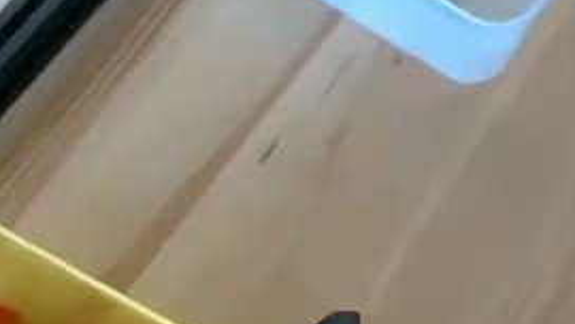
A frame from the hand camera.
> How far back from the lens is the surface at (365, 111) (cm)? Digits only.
31.9
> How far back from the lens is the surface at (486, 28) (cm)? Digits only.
25.6
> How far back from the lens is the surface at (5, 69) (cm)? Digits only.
33.5
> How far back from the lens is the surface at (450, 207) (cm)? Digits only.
29.7
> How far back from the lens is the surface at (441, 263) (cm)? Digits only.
28.9
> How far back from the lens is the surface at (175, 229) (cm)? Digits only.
31.2
